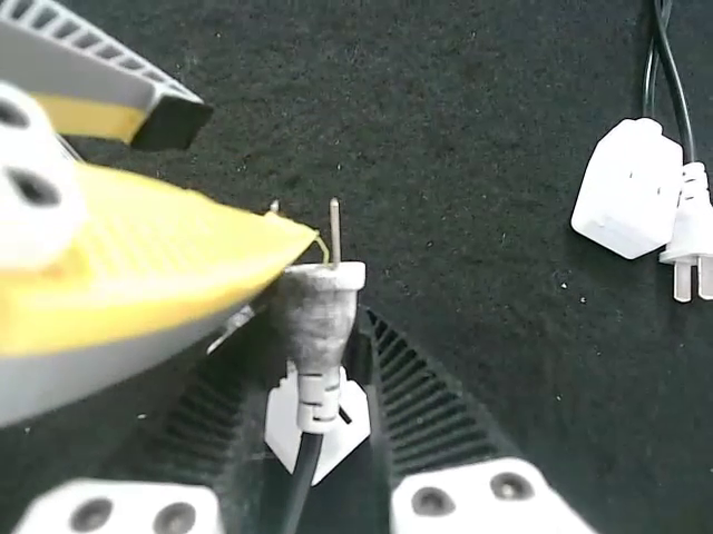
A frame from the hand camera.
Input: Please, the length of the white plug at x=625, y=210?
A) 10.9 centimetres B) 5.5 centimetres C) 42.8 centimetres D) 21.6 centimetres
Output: B
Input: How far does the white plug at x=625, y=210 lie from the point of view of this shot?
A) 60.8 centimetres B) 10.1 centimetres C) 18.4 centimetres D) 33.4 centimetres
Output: C
